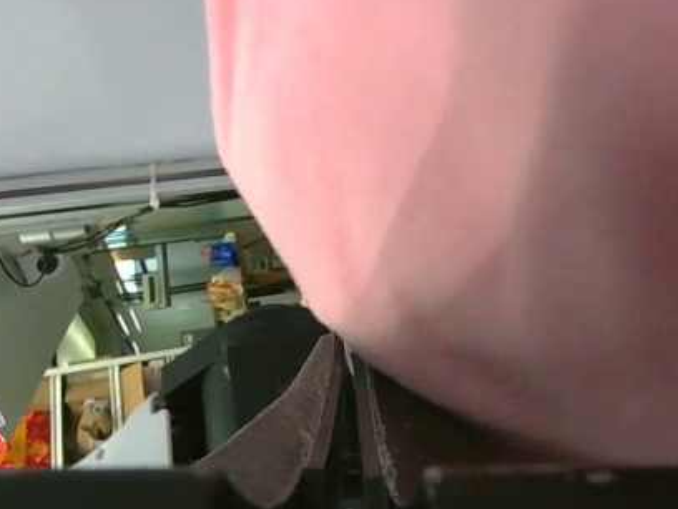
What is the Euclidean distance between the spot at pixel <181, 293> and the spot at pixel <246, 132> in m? The estimated distance from the spot at pixel <246, 132> to the spot at pixel <181, 293> is 4.616 m.
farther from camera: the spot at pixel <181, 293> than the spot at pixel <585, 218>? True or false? True
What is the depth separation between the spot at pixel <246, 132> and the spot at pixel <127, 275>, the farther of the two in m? From the camera, the spot at pixel <127, 275> is more distant than the spot at pixel <246, 132> by 4.025 m.
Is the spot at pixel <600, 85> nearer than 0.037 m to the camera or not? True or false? False
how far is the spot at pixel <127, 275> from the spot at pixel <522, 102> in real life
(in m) The Euclidean distance from the spot at pixel <522, 102> to the spot at pixel <127, 275> measures 4.294 m.
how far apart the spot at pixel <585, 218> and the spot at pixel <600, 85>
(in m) The spot at pixel <600, 85> lies at a distance from the spot at pixel <585, 218> of about 0.019 m.
